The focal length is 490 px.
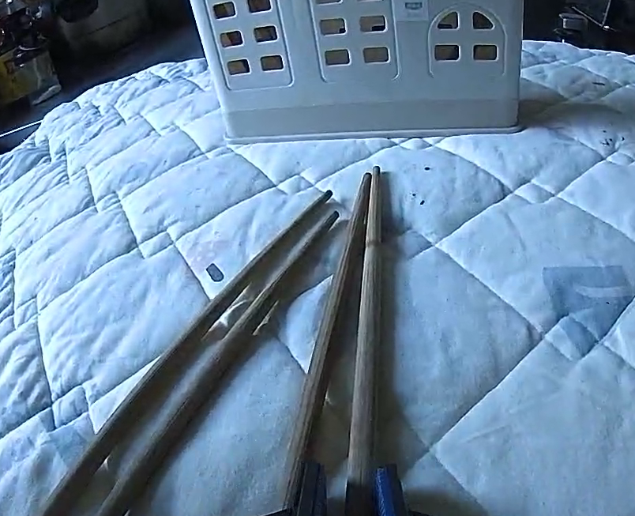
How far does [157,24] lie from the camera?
998mm

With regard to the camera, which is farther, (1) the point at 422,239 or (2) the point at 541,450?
(1) the point at 422,239

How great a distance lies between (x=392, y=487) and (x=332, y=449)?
0.034m

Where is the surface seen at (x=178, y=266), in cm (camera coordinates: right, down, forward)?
(-6.4, 0.3, 21.9)

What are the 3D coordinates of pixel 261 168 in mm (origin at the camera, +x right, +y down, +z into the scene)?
(-32, -53, 282)

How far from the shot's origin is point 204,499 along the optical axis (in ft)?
0.419

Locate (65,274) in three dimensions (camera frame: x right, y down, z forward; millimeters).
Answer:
(-134, 3, 236)

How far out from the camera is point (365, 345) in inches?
6.29

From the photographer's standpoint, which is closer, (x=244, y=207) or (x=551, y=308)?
(x=551, y=308)

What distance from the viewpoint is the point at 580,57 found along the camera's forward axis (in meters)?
0.401

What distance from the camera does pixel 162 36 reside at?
2.947 ft

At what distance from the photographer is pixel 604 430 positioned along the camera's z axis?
12.3 centimetres

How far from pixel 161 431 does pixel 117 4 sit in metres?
0.983

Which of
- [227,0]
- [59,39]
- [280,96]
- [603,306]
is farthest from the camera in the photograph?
[59,39]

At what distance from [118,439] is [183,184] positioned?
0.563ft

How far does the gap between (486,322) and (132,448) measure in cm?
13.1

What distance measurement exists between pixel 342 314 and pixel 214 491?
78 millimetres

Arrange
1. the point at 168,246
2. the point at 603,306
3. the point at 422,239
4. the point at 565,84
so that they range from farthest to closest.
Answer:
the point at 565,84, the point at 168,246, the point at 422,239, the point at 603,306

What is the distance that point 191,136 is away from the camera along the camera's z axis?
0.344m

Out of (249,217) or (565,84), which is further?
(565,84)

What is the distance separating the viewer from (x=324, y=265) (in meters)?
0.201

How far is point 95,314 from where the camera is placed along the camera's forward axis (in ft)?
0.668

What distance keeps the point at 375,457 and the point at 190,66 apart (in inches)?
19.70
